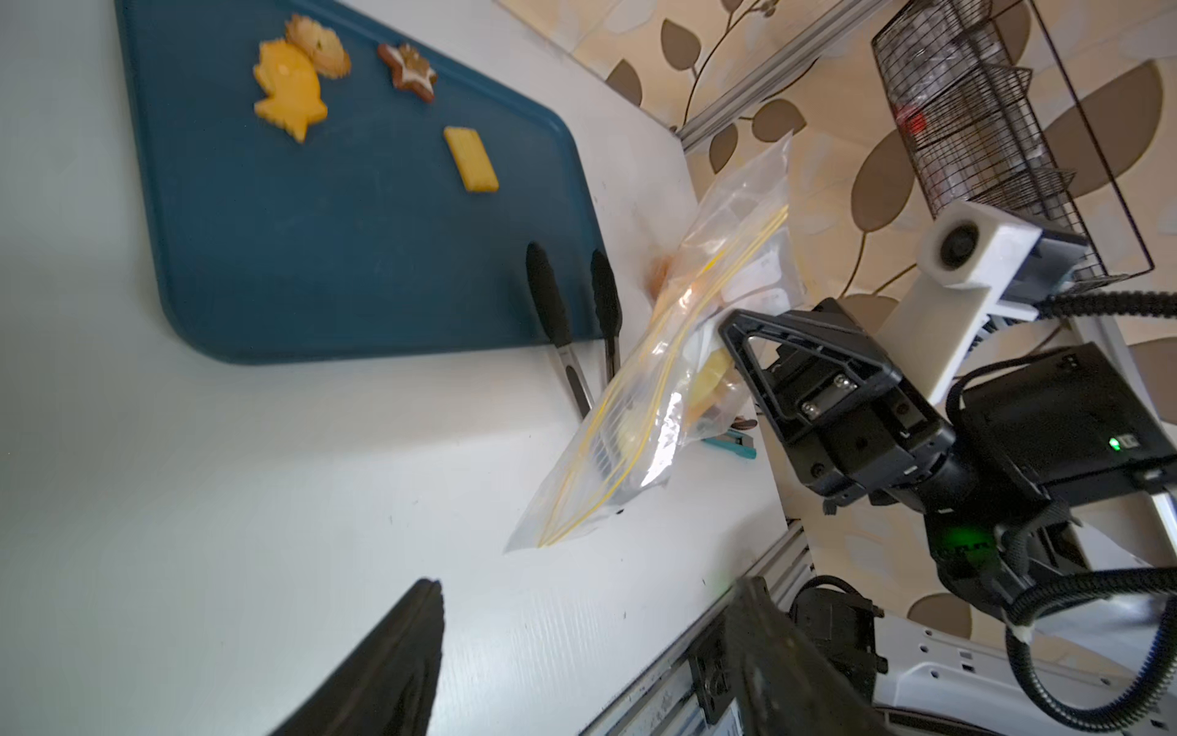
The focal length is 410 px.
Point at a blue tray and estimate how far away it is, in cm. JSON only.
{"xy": [328, 249], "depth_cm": 27.6}
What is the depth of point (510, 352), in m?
0.365
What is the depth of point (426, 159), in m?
0.352
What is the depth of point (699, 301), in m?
0.186
